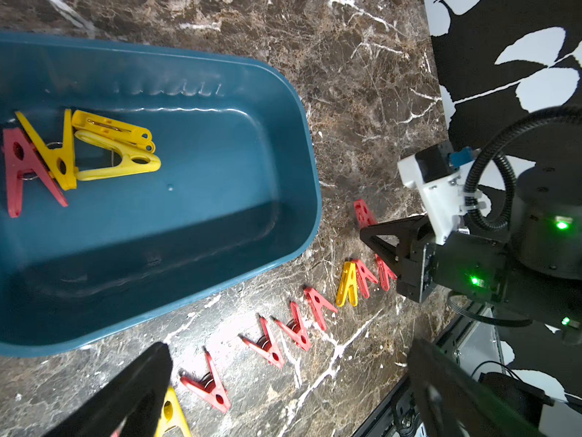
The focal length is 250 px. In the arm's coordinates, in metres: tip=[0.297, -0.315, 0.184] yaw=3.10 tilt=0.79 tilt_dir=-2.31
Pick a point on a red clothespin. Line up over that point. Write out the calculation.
Red clothespin: at (24, 170)
Spot straight below the gripper: (211, 299)
Offset right in the picture ≈ -0.117 m
Offset up in the picture ≈ 0.084 m
Picture right, in the arm's axes = (cos(yaw), sin(yaw)) = (cos(3.10), sin(3.10)) = (-0.999, 0.042)
Picture up, in the arm's axes = (-sin(yaw), cos(yaw)) = (-0.042, -0.999)
Move = offset right × picture right + offset up × picture up = -0.117 × (-0.999, 0.042) + 0.084 × (-0.042, -0.999) = (0.113, -0.089) m
Target = tip + move = (0.297, -0.315) + (0.113, -0.089) = (0.410, -0.404) m
Length of the move = √(0.113² + (-0.089)²) = 0.144 m
Lined up already (within 0.02 m)? 0.144 ≥ 0.02, so no
